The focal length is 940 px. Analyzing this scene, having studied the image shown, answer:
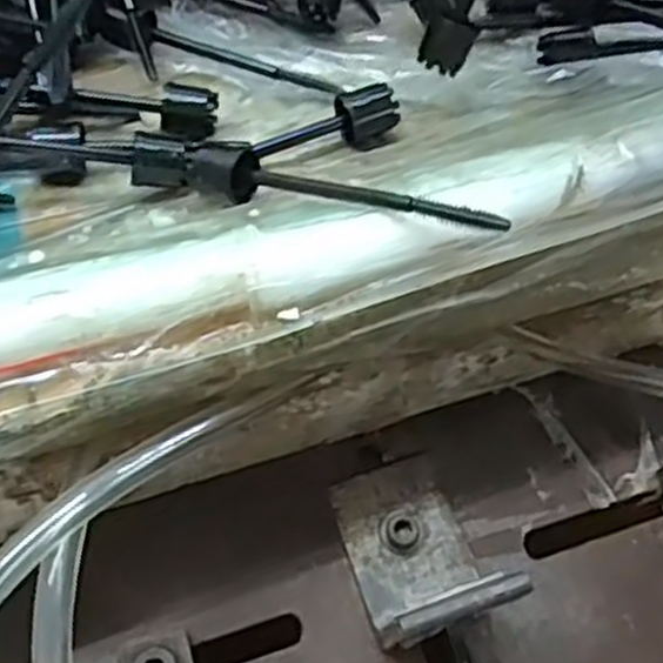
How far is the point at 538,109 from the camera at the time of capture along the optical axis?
283 millimetres

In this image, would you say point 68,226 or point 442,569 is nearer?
point 68,226

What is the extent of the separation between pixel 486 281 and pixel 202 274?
0.074 meters

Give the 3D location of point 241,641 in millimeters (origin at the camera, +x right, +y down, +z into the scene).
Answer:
(-26, 90, 281)

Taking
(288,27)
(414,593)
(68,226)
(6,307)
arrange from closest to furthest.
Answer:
(6,307), (68,226), (414,593), (288,27)

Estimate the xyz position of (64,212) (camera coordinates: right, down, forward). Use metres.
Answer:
(-0.076, -0.034, 0.262)

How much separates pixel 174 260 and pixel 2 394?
0.050 m

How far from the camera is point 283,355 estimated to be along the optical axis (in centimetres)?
23.4

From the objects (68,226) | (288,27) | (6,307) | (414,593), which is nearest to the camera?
(6,307)

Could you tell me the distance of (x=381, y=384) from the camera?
1.082 ft

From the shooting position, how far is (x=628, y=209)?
249mm

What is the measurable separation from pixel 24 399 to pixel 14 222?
6.3 centimetres

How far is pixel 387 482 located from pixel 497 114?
0.118 m

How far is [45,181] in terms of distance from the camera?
271 mm

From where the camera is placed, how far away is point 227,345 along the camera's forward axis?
0.227m

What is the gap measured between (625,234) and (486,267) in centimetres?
4.1

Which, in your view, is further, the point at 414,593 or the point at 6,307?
the point at 414,593

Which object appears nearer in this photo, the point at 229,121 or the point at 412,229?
the point at 412,229

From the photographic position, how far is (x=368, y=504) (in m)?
0.293

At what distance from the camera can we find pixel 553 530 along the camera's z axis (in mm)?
299

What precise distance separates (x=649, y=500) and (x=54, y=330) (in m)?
0.195

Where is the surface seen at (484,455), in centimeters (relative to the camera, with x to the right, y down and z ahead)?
(4.9, 4.0, 30.8)

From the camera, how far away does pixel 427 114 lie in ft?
0.934
